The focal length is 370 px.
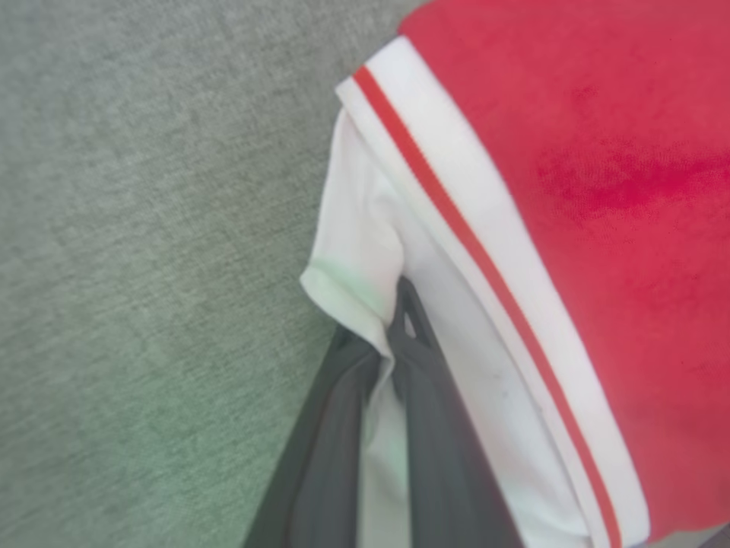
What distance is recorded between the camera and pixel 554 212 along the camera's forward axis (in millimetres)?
87

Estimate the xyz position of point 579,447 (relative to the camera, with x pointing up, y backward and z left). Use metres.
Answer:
(-0.046, -0.095, -0.057)

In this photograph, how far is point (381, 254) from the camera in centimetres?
8.8

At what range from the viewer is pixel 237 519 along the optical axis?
100 millimetres

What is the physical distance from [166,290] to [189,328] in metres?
0.010

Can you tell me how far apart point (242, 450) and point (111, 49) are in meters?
0.096

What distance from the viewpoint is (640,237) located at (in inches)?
3.45

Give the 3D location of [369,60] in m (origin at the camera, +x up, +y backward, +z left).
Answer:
(0.049, -0.084, -0.001)

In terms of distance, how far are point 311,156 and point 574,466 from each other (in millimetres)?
105

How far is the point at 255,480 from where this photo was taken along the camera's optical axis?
99 mm

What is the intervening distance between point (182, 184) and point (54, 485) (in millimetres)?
79

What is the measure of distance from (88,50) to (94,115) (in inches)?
0.53

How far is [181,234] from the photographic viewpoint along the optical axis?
0.087 m

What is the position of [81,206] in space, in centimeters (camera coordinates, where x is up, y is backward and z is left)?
(1.5, -8.5, 6.1)

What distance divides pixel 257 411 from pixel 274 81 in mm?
78

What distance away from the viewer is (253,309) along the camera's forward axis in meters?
0.091

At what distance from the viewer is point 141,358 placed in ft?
0.297

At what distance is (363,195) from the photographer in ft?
0.285
